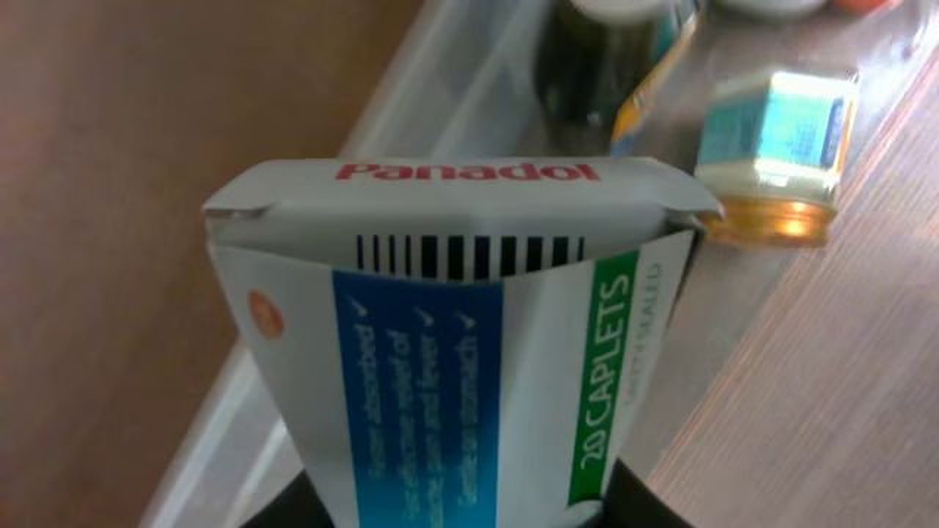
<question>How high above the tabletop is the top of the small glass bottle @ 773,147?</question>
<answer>45 mm</answer>
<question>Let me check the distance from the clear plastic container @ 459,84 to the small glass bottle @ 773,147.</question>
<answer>122 mm</answer>
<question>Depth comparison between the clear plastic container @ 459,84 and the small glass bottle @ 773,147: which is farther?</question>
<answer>the clear plastic container</answer>
